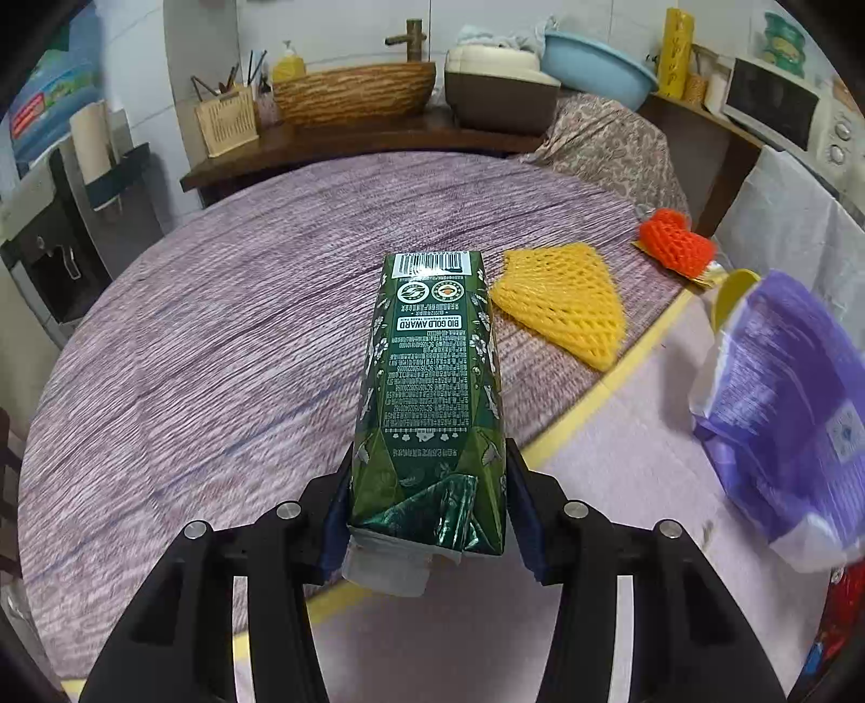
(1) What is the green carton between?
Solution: The green carton is between the two black fingers of the gripper.
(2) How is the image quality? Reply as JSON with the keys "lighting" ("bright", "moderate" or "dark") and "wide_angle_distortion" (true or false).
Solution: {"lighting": "moderate", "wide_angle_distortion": true}
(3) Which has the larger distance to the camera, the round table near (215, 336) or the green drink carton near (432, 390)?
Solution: round table
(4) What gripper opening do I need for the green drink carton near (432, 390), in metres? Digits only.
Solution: 0.045
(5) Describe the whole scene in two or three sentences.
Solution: A black two-fingered gripper is holding a green carton over a round table with a streaky, wood-look top. Yellow and red foam nets and a purple and white bag are also on the table. Behind it are a brown counter with a basin and tap, a blue tub, and a white microwave on the right.
